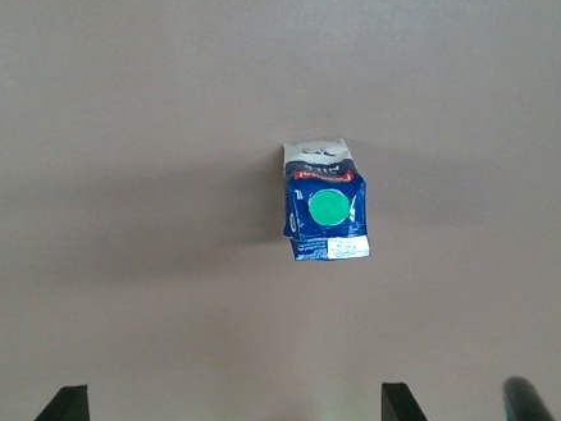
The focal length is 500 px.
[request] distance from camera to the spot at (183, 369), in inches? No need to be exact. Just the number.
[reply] 28
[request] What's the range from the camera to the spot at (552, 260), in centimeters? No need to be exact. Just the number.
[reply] 66
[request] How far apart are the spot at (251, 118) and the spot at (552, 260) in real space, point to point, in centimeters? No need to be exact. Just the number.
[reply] 44
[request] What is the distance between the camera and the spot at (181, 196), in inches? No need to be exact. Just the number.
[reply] 25
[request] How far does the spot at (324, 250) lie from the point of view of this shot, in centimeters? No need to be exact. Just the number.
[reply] 45
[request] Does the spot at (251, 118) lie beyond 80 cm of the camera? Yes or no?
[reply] No.
